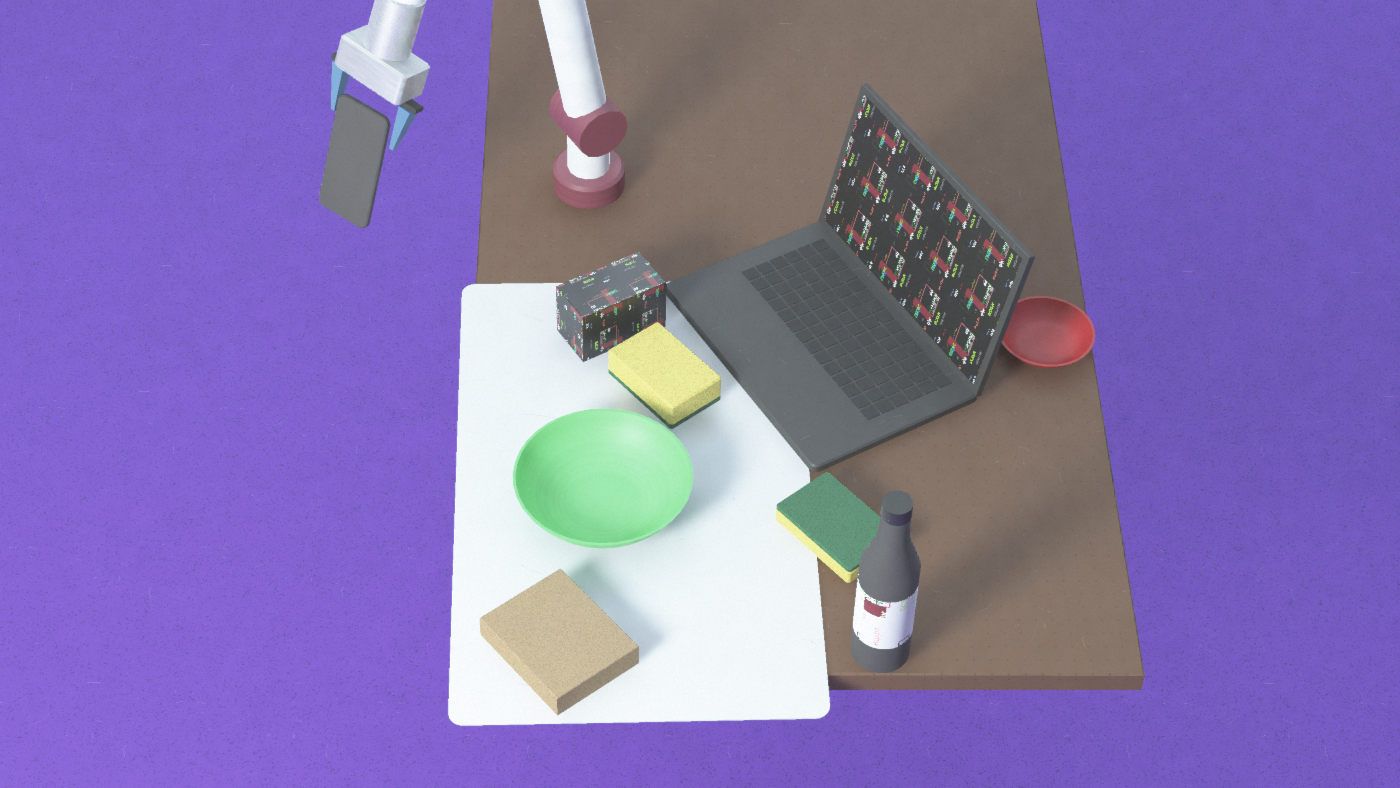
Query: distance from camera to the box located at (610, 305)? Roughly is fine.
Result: 2.9 m
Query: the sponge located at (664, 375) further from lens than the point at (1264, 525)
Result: No
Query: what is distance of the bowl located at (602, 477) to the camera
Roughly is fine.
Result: 2.8 m
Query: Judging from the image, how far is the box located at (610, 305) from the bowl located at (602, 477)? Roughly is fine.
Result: 0.2 m
